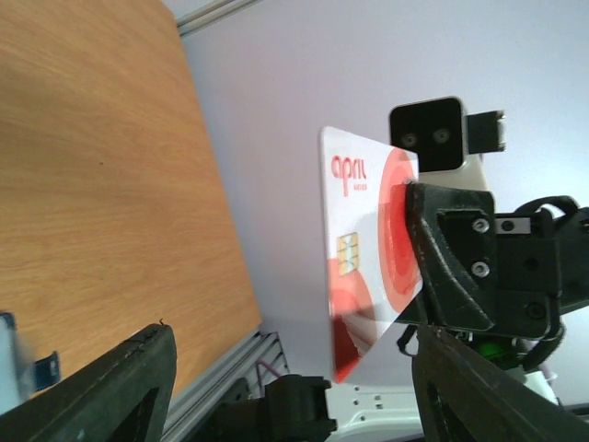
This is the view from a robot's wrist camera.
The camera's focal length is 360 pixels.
Point (41, 205) is how far from point (583, 105)? [centimeters] No need to be exact.
84
Point (471, 414) is how far from point (114, 252)? [centimeters] No need to be exact.
40
Point (129, 236) is how far from point (574, 299)? [centimeters] No need to be exact.
43
Determine whether point (583, 105) is positioned farther from the camera than point (75, 70). Answer yes or no.
Yes
Please tell me the depth of point (574, 299) as seen from the camera. [centimeters] No need to be exact.
22
What is the distance between the camera and point (471, 414)? [centimeters] No need to be exact.
6
